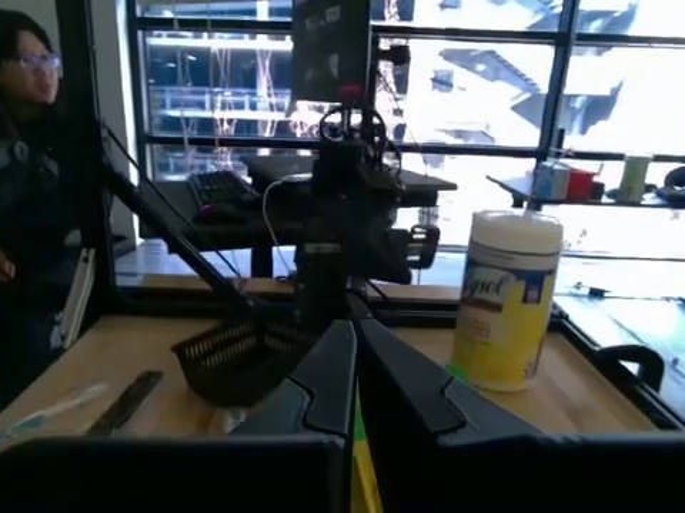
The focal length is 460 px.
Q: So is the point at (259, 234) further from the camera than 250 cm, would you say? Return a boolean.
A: False
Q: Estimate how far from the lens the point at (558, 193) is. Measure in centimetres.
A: 215.6 cm.
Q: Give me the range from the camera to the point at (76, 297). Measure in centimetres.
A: 64.6 cm.
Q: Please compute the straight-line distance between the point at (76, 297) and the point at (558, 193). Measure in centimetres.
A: 206.3 cm.
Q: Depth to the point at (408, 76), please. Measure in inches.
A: 132.4 in.
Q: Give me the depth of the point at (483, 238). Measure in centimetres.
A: 54.1 cm.
